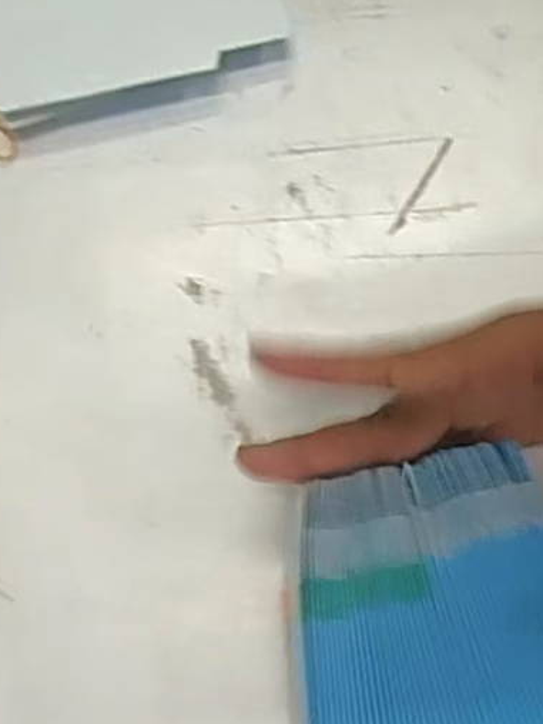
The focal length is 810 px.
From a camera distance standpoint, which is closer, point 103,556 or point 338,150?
point 103,556

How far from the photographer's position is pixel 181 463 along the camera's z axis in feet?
1.089

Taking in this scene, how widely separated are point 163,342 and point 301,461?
9.9cm

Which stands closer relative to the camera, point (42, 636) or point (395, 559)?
point (395, 559)

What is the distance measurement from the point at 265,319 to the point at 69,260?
0.089 metres

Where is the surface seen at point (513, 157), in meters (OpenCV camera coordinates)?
(0.107, -0.088, 0.365)

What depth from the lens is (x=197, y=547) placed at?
1.045 feet

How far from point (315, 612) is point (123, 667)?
0.311ft

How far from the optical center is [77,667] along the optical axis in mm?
308

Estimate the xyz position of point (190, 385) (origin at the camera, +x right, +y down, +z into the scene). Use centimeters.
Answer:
(-3.4, 1.1, 34.3)

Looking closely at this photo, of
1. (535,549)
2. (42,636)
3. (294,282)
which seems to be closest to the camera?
(535,549)

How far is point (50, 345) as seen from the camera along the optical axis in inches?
13.77

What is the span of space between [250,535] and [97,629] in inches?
2.77

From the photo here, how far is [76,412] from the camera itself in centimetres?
34.1

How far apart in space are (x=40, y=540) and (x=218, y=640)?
0.083 metres

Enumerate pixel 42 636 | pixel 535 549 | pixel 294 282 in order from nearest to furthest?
pixel 535 549 → pixel 42 636 → pixel 294 282

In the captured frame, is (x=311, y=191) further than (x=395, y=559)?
Yes

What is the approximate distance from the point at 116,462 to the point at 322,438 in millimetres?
98

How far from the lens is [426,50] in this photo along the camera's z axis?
38.2 cm

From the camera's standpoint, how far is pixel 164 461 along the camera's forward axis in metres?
0.333

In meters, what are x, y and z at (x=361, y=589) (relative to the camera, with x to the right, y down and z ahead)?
(0.030, 0.075, 0.258)

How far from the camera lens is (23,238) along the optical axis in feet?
1.192

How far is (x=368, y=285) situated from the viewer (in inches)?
13.83
